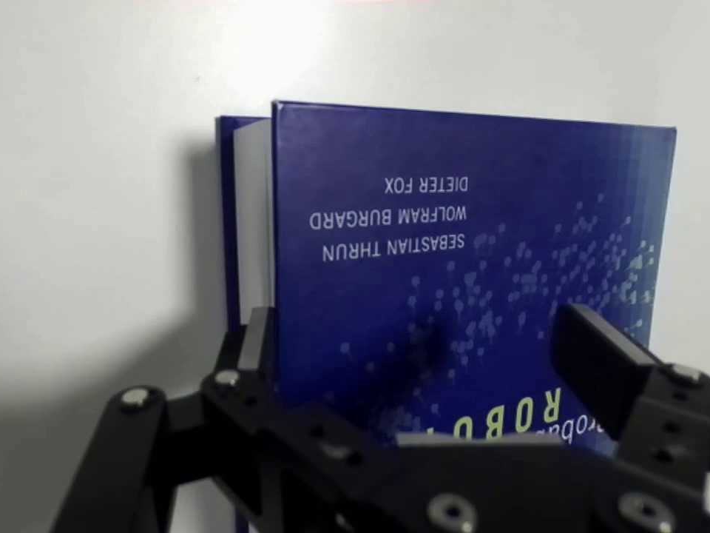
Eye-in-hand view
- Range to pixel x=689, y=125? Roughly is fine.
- Roughly 31 centimetres
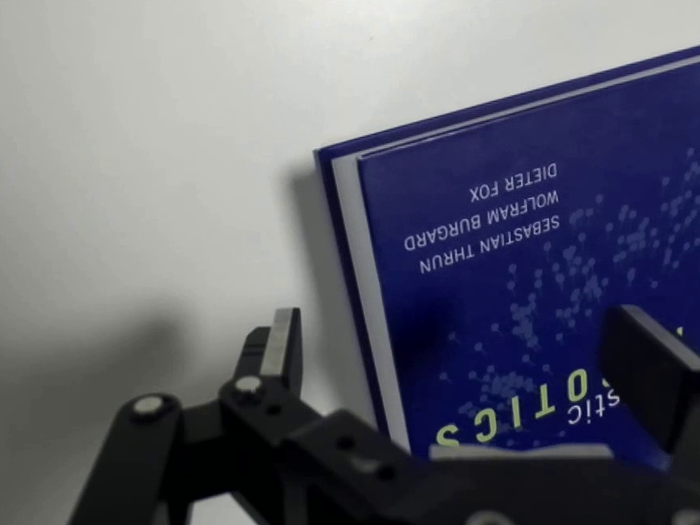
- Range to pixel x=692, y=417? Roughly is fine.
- Roughly 10 centimetres
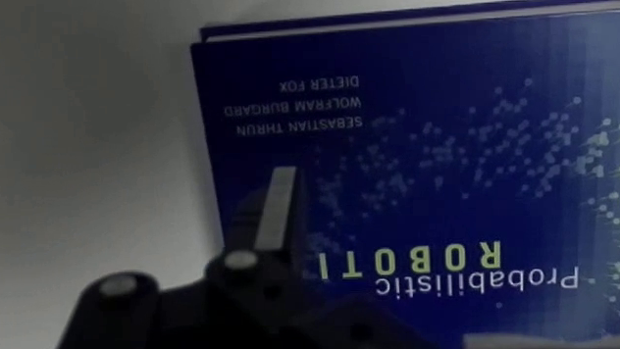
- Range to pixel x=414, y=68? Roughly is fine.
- Roughly 29 centimetres
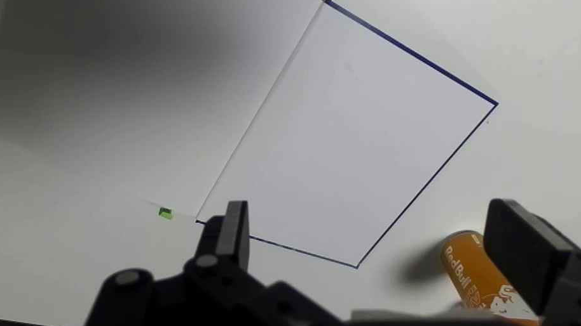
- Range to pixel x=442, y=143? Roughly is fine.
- Roughly 43 centimetres
